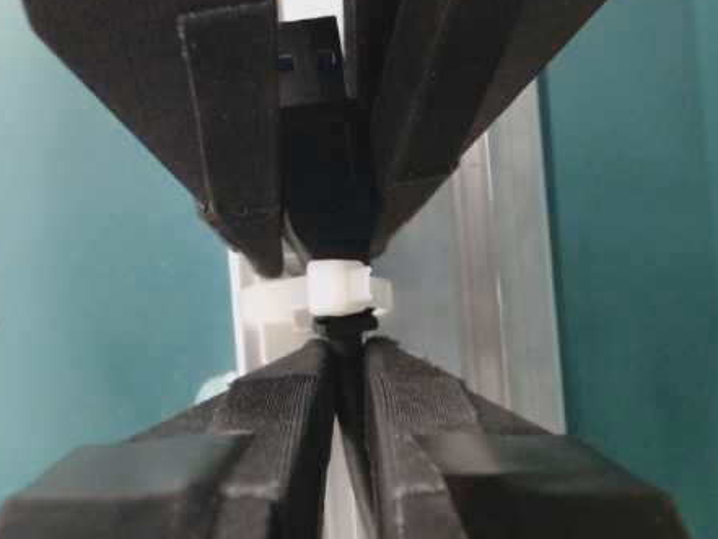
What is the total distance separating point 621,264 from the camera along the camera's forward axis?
8.86 inches

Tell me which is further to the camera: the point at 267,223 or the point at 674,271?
the point at 674,271

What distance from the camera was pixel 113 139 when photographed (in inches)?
8.62

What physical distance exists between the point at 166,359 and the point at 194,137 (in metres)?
0.115

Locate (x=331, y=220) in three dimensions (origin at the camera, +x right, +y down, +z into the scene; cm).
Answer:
(-0.4, -0.7, 15.8)

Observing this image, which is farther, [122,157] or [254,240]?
[122,157]

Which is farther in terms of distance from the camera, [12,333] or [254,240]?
[12,333]

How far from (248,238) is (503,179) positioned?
0.073 meters

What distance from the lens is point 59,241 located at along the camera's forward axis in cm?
21.7

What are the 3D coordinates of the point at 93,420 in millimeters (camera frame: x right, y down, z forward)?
(-54, 31, 214)

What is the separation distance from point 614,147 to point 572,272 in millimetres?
28

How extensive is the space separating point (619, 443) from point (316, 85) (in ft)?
0.359

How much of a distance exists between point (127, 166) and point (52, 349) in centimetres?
4.0

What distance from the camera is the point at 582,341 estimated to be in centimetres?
22.3

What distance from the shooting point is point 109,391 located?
215 mm

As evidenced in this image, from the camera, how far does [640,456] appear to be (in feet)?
0.729

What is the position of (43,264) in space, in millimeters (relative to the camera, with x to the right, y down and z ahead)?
(-64, -1, 216)

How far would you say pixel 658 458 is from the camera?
22.2cm

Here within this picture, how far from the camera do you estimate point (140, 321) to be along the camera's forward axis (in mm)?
217

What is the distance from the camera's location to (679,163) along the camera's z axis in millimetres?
228

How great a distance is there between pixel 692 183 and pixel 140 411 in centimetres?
12.6
